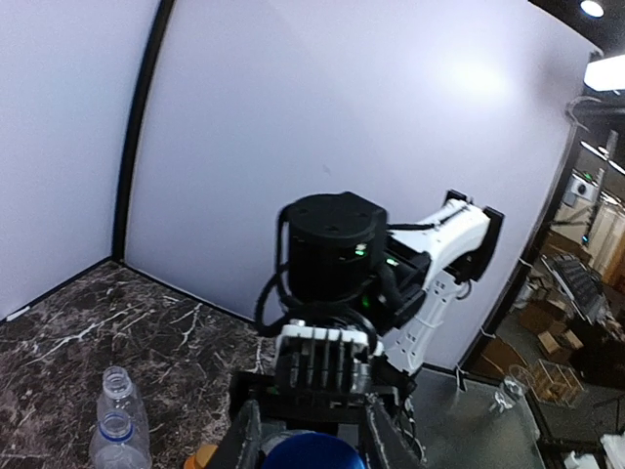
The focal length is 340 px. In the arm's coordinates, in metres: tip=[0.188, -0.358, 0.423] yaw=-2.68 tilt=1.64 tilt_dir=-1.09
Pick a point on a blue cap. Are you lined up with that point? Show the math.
Blue cap: pixel (309, 449)
Where the gripper would land if it went straight down: (300, 438)
Error right in the picture: about 0.003 m
Error up in the picture: about -0.003 m
Picture right, in the arm's axes = (cos(yaw), sin(yaw)) = (cos(-2.68), sin(-2.68)) = (-0.895, -0.445)
Picture up, in the arm's axes = (-sin(yaw), cos(yaw)) = (0.445, -0.895)
Move = error right * picture right + error up * picture up = 0.003 * (-0.895, -0.445) + (-0.003) * (0.445, -0.895) = (-0.004, 0.001) m
New position = tip + move = (0.188, -0.358) + (-0.004, 0.001) = (0.184, -0.357) m
Distance to move = sqrt((-0.004)^2 + 0.001^2) = 0.004 m
Lined up (within 0.02 m)? 0.004 < 0.02, so yes
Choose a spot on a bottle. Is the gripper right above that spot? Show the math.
Bottle: pixel (115, 448)
Where the gripper would land if it went straight down: (300, 438)
Error right in the picture: about -0.115 m
Error up in the picture: about 0.073 m (as if seen from straight overhead; perspective puts the point's pixel below the landing spot)
Picture right, in the arm's axes = (cos(yaw), sin(yaw)) = (cos(-2.68), sin(-2.68)) = (-0.895, -0.445)
Picture up, in the arm's axes = (-sin(yaw), cos(yaw)) = (0.445, -0.895)
Move = error right * picture right + error up * picture up = -0.115 * (-0.895, -0.445) + 0.073 * (0.445, -0.895) = (0.135, -0.014) m
New position = tip + move = (0.188, -0.358) + (0.135, -0.014) = (0.323, -0.372) m
Distance to move = sqrt(0.135^2 + (-0.014)^2) = 0.136 m
Lined up (within 0.02 m)? 0.136 >= 0.02, so no
